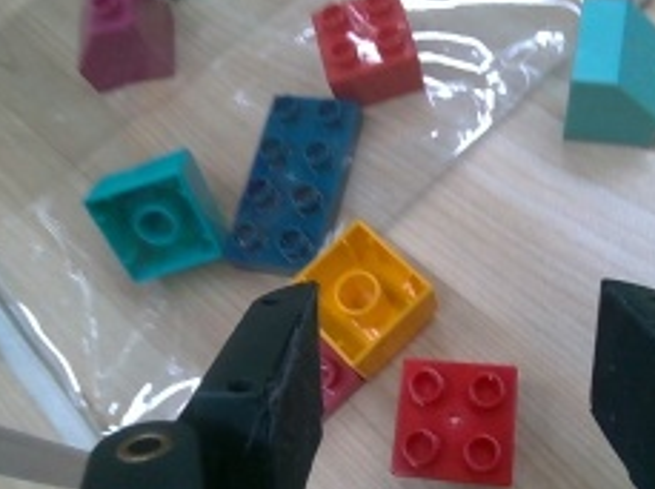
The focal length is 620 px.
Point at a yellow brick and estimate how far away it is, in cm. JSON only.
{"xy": [367, 293], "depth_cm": 18.2}
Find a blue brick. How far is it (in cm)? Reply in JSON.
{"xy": [293, 181], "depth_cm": 20.5}
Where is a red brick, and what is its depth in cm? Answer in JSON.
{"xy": [456, 418], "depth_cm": 16.4}
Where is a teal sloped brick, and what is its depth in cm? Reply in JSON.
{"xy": [616, 72], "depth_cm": 17.7}
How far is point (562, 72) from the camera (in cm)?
21.5
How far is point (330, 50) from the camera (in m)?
0.20
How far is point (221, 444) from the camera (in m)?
0.07
